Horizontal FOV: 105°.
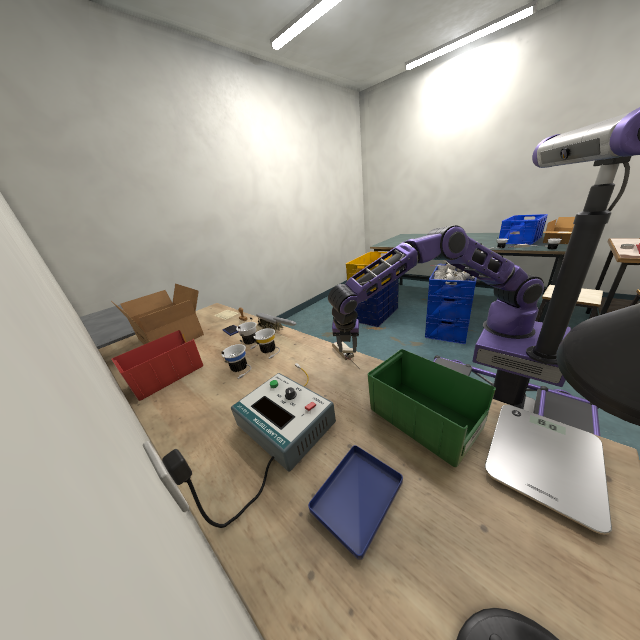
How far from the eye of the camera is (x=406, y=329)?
108.16 inches

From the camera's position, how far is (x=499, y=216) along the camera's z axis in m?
3.08

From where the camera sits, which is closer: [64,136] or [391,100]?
[64,136]

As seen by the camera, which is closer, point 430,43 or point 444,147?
point 430,43

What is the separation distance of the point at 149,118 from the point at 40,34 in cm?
57.5

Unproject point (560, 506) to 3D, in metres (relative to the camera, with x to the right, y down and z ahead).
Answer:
(0.408, 0.317, 0.412)

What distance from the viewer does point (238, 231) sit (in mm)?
2631

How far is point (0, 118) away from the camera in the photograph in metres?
1.41

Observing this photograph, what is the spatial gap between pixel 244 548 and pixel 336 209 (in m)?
3.92

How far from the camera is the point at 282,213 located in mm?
3003

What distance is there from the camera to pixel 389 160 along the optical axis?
3.65 metres

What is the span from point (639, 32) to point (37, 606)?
411.6 centimetres

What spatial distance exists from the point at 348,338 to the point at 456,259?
1.311 feet

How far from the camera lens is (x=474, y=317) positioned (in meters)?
2.80

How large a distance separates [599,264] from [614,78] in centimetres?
169.0

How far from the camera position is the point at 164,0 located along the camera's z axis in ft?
5.36

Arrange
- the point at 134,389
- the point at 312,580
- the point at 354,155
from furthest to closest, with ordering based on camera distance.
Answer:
the point at 354,155 → the point at 134,389 → the point at 312,580

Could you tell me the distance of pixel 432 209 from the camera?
3.54 m

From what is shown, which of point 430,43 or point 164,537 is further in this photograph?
point 430,43

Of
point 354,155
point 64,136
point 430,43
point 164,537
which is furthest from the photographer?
point 354,155

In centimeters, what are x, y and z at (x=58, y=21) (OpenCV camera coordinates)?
(-160.5, -183.2, 149.1)

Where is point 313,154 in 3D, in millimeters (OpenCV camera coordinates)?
(-85, -2159, 3168)

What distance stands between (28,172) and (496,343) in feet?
8.95
